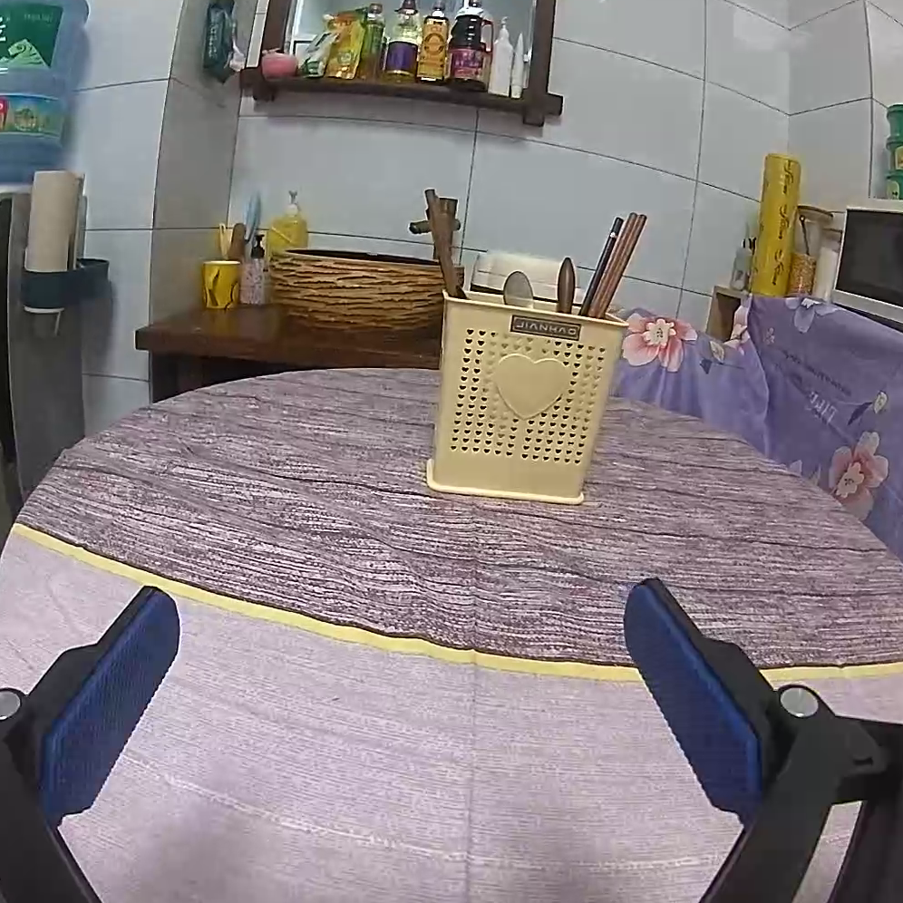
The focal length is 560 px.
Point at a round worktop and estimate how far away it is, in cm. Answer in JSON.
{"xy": [310, 772], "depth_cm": 19.1}
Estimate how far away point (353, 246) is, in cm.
131.8
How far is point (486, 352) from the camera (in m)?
0.405
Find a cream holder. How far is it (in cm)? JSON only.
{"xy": [525, 414], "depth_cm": 42.2}
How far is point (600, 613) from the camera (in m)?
0.308
